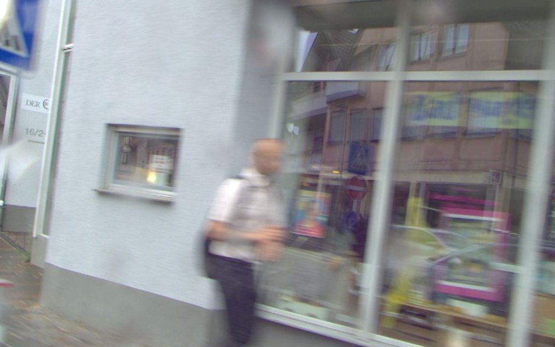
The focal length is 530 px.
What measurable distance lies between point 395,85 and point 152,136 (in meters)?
2.43

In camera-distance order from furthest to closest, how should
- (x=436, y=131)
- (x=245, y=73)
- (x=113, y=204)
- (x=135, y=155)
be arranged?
(x=135, y=155) > (x=113, y=204) > (x=245, y=73) > (x=436, y=131)

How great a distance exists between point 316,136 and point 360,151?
4.84 m

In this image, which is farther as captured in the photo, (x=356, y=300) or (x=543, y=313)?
(x=356, y=300)

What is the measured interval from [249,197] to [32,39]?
2.38m

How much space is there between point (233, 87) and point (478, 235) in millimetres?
2438

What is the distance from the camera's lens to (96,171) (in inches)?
221

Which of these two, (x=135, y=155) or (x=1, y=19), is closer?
(x=1, y=19)

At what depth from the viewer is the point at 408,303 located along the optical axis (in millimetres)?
4627

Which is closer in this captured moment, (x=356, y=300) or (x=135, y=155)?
(x=356, y=300)

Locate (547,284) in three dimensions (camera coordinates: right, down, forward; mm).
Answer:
(2077, 831, 4170)

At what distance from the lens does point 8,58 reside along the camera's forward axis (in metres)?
4.25

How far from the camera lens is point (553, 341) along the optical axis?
4078 millimetres

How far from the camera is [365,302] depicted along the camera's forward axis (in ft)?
14.4

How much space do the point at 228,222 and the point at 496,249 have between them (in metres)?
2.31

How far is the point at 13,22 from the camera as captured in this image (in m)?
4.27

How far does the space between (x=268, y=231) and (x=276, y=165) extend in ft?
1.42

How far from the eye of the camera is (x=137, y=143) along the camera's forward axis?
6381 millimetres

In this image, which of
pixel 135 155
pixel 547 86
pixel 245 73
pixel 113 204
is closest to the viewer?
pixel 547 86

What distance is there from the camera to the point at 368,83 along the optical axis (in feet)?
15.5

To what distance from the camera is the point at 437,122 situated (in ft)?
14.4

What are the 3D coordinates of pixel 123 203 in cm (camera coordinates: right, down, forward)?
(-156, 29, 536)

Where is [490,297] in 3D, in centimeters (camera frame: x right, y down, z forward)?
(174, 97, 439)
